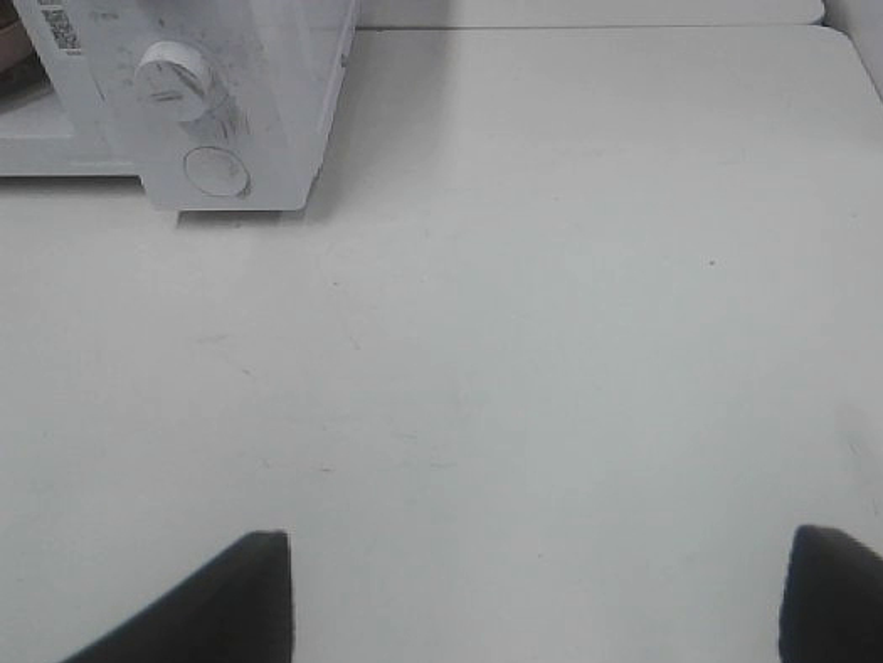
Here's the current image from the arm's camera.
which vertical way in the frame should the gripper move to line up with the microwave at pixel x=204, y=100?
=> Up
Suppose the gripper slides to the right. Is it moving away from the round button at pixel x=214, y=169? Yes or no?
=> Yes
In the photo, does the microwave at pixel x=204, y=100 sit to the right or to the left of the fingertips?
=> Left
